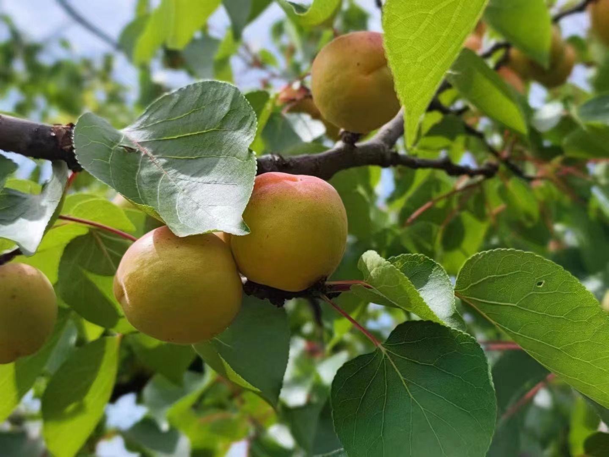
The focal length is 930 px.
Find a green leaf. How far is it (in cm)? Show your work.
Position in the image: (179, 158)
Endpoints: (74, 144), (254, 166)
Span in the image = sqrt((254 - 74)^2 + (166 - 144)^2) = 181 px
Physical span: about 6.4 cm
Distance from the camera = focal length * physical span / span in the image = 930 * 6.4 / 181 = 32.9 cm
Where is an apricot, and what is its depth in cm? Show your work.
Position in the image: (178, 286)
Endpoints: (116, 275), (241, 297)
Span in the image = sqrt((241 - 116)^2 + (297 - 275)^2) = 127 px
Physical span: about 4.3 cm
Distance from the camera = focal length * physical span / span in the image = 930 * 4.3 / 127 = 31.5 cm
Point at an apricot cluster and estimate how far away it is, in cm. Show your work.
Position in the image: (216, 260)
Endpoints: (125, 312), (344, 207)
Span in the image = sqrt((344 - 125)^2 + (312 - 207)^2) = 243 px
Physical span: about 8.3 cm
Distance from the camera = focal length * physical span / span in the image = 930 * 8.3 / 243 = 31.8 cm
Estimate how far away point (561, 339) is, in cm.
31.7
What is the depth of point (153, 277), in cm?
31.0
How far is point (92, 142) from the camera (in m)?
0.330
